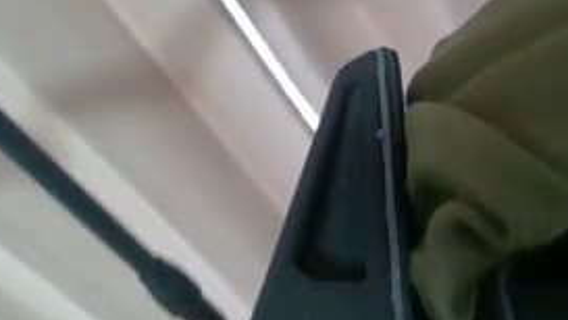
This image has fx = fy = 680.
Pixel (190, 34) — depth?
(A) 0.676 m (B) 1.315 m (C) 2.559 m
A
What's the depth of pixel (250, 55) in this frame?
(A) 0.081 m (B) 0.704 m (C) 0.167 m (D) 0.343 m
B
How far away does pixel (367, 17) sit from the point where this was shot?
(A) 0.254 m (B) 0.732 m (C) 0.431 m
B
How far back from the lens is pixel (165, 84)?
(A) 0.709 m (B) 1.005 m (C) 1.425 m (D) 2.020 m
A
At what distance from the camera does pixel (254, 57) appear?
(A) 0.707 m (B) 1.028 m (C) 0.486 m (D) 0.334 m
A
